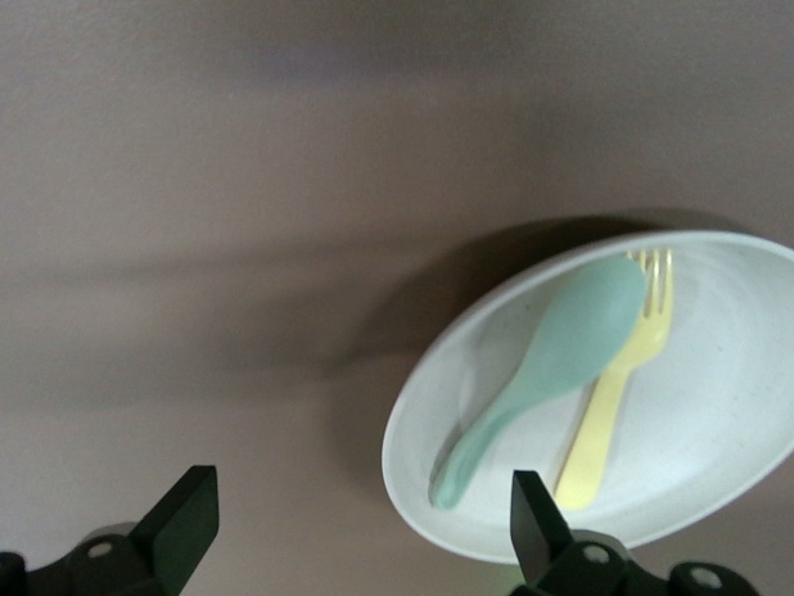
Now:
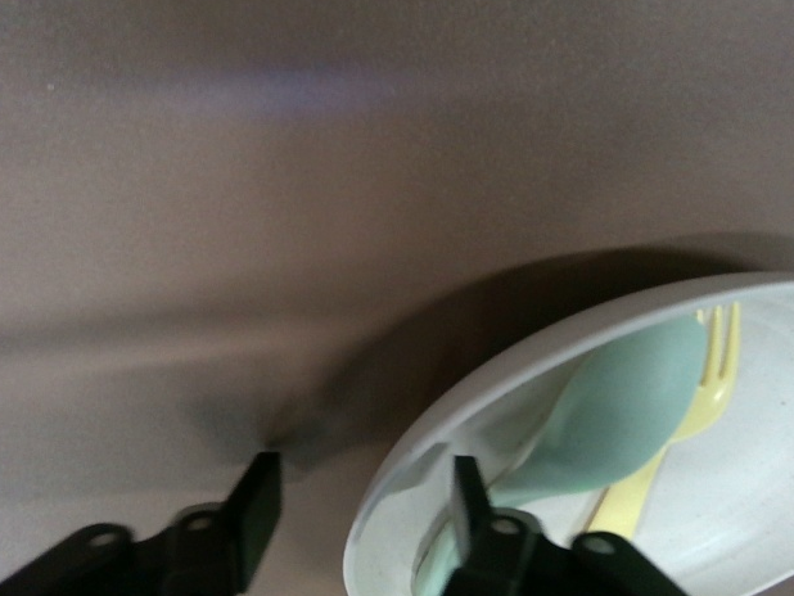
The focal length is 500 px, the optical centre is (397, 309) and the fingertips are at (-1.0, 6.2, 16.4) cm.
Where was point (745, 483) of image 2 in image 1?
[697, 421]
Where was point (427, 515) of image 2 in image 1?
[442, 430]
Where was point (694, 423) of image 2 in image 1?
[644, 352]
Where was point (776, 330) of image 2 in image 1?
[705, 285]
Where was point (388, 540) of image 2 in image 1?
[412, 446]
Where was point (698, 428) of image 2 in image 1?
[647, 356]
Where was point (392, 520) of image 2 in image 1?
[416, 424]
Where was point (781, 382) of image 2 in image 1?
[716, 330]
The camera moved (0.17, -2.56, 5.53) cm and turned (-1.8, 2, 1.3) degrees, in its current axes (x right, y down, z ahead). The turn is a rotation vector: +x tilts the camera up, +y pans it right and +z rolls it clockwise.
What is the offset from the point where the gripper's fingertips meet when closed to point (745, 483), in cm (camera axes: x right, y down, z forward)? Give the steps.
Match in image 1: (697, 421)
Lens distortion: small
Corrected for the turn = (697, 421) rotated by (1.8, -2, -1.3) degrees = (674, 396)
Parallax in y = 396 − 483 = -87 px
Pixels from centre = 396 − 309 = 87 px
Depth = (focal length × move down − pixels from centre × move ahead) ÷ parallax = (500 × (-2.56) − 87 × 5.53) ÷ (-87) = (-1280 − 481.11) ÷ (-87) = -1761.11 ÷ (-87) = 20.2 cm
Right of the camera ≈ 14.3 cm
Down from the camera ≈ 7.1 cm
From the fingertips = (right, down, depth) − fingertips = (14.3, 7.1, 20.2) − (-1.0, 6.2, 16.4) = (15.3, 0.9, 3.8) cm
Would closing now pinch that exact spot? no
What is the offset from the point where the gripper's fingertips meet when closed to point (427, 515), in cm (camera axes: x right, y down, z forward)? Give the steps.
Match in image 1: (442, 430)
Lens distortion: small
Corrected for the turn = (442, 430) rotated by (1.8, -2, -1.3) degrees = (427, 412)
Parallax in y = 412 − 515 = -103 px
Pixels from centre = 412 − 309 = 103 px
Depth = (focal length × move down − pixels from centre × move ahead) ÷ parallax = (500 × (-2.56) − 103 × 5.53) ÷ (-103) = (-1280 − 569.59) ÷ (-103) = -1849.59 ÷ (-103) = 18.0 cm
Right of the camera = (x − centre x) × depth ÷ focal length = (427 − 397) × 18.0 ÷ 500 = 1.1 cm
Down from the camera = (y − centre y) × depth ÷ focal length = (515 − 309) × 18.0 ÷ 500 = 7.4 cm
From the fingertips = (right, down, depth) − fingertips = (1.1, 7.4, 18.0) − (-1.0, 6.2, 16.4) = (2.1, 1.2, 1.6) cm
Would closing now pinch that exact spot? maybe
